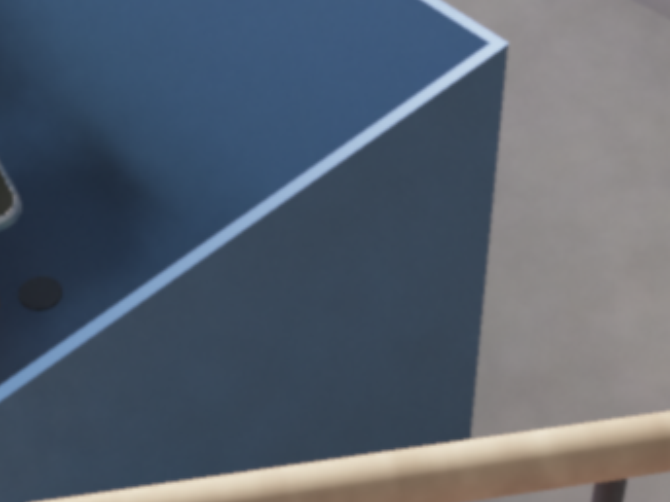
> How far is the coin @ (39, 292) from me, looking through this camera?
Its depth is about 34.2 inches.
> How far is point (577, 283) from me, looking through this camera?
Its depth is about 34.7 inches.
> How far is point (80, 197) from me, looking through this camera?
Its depth is about 35.9 inches.
> How far is point (117, 187) from me, looking through this camera?
Its depth is about 36.0 inches.
> How far is point (69, 467) from me, looking through this camera?
Its depth is about 23.6 inches.
> How far is point (661, 121) from me, looking through this camera?
Its depth is about 37.5 inches.
> Distance, the coin @ (39, 292) to point (117, 187)?
Somewhere around 2.9 inches.
> If I'm looking through this camera, how far away is point (24, 8)?
It's about 35.2 inches away.
